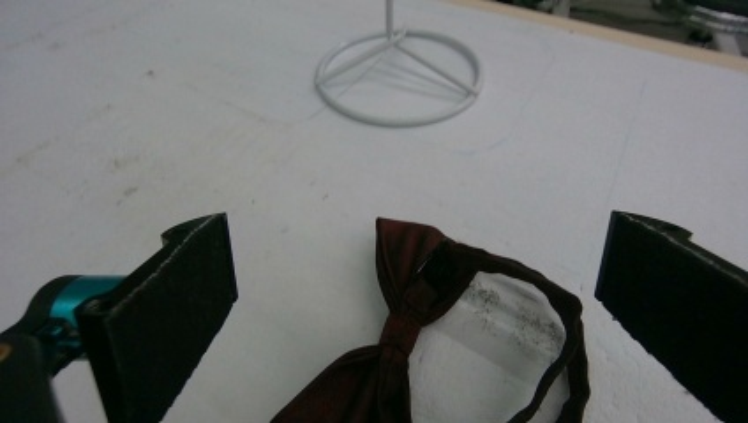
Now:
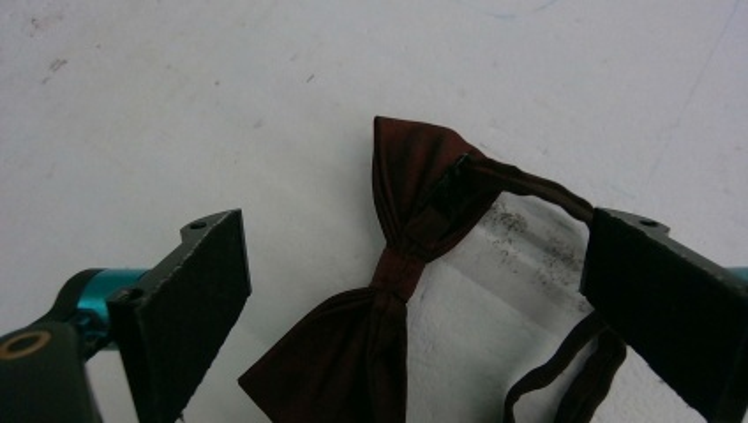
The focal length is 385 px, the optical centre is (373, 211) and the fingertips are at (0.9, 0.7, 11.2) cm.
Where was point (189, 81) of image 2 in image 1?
[231, 201]
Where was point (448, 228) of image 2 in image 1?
[437, 297]
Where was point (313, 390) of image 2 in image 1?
out of view
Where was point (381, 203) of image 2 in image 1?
[384, 280]
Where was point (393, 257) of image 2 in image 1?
[395, 319]
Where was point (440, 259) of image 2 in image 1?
[432, 327]
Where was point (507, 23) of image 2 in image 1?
[469, 157]
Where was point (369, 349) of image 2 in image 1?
[379, 394]
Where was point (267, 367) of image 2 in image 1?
[294, 411]
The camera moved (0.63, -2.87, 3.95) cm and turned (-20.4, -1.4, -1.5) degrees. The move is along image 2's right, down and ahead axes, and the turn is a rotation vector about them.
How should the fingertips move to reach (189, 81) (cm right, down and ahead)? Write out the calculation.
Match in image 1: (231, 201)
Lens distortion: small
Without the rotation = (231, 201) rotated by (20.4, 1.4, 1.5) degrees = (233, 53)
Disparity in x = 233 - 189 = 44 px
Pixels from centre = 233 - 373 = -140 px
Depth = (focal length · move right - pixels from centre · move ahead) / disparity = (385 · 0.63 - (-140) · 3.95) / 44 = (242.55 - (-553)) / 44 = 795.55 / 44 = 18.1 cm
Right of the camera = (x - centre x) · depth / focal length = (189 - 373) · 18.1 / 385 = -8.7 cm
Down from the camera = (y - centre y) · depth / focal length = (81 - 211) · 18.1 / 385 = -6.1 cm
Offset = (right, down, depth) - fingertips = (-8.7, -6.1, 18.1) - (0.9, 0.7, 11.2) = (-9.6, -6.8, 6.9) cm
Between the fingers? no
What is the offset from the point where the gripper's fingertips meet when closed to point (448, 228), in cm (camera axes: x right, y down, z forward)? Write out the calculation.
Match in image 1: (437, 297)
Lens distortion: small
Without the rotation = (437, 297) rotated by (20.4, 1.4, 1.5) degrees = (445, 160)
Disparity in y = 160 - 228 = -68 px
Pixels from centre = 160 - 211 = -51 px
Depth = (focal length · move down - pixels from centre · move ahead) / disparity = (385 · (-2.87) - (-51) · 3.95) / (-68) = (-1104.95 - (-201.45)) / (-68) = -903.5 / (-68) = 13.3 cm
Right of the camera = (x - centre x) · depth / focal length = (448 - 373) · 13.3 / 385 = 2.6 cm
Down from the camera = (y - centre y) · depth / focal length = (228 - 211) · 13.3 / 385 = 0.6 cm
Offset = (right, down, depth) - fingertips = (2.6, 0.6, 13.3) - (0.9, 0.7, 11.2) = (1.7, -0.1, 2.1) cm
Between the fingers? no
